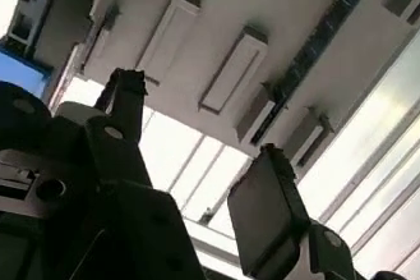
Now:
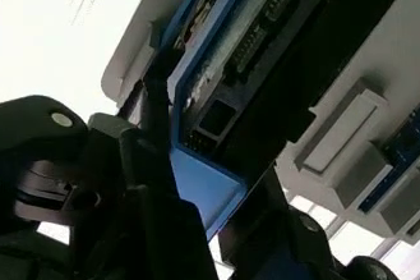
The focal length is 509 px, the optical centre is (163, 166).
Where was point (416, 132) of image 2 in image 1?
[295, 72]
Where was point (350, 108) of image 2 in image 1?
[236, 52]
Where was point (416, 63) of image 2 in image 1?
[292, 11]
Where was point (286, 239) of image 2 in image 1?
on the gripper
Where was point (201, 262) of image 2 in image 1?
on the gripper
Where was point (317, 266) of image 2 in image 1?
on the gripper
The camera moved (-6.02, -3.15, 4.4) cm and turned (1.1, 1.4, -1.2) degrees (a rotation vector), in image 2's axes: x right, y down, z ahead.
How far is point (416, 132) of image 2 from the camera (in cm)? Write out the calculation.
Same point in image 1: (295, 72)
Lens distortion: small
With the camera's turn undone = (295, 72) rotated by (-1.1, -1.4, 1.2) degrees = (283, 85)
Disparity in x = 283 - 416 = -133 px
Pixels from centre = 283 - 163 = 120 px
Depth = (focal length * move right - pixels from centre * move ahead) / disparity = (509 * (-6.02) - 120 * 4.4) / (-133) = (-3064.18 - 528) / (-133) = -3592.18 / (-133) = 27.0 cm
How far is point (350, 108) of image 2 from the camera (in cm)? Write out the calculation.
Same point in image 1: (236, 52)
Lens distortion: small
With the camera's turn undone = (236, 52) rotated by (-1.1, -1.4, 1.2) degrees = (225, 64)
Disparity in x = 225 - 350 = -125 px
Pixels from centre = 225 - 163 = 62 px
Depth = (focal length * move right - pixels from centre * move ahead) / disparity = (509 * (-6.02) - 62 * 4.4) / (-125) = (-3064.18 - 272.8) / (-125) = -3336.98 / (-125) = 26.7 cm
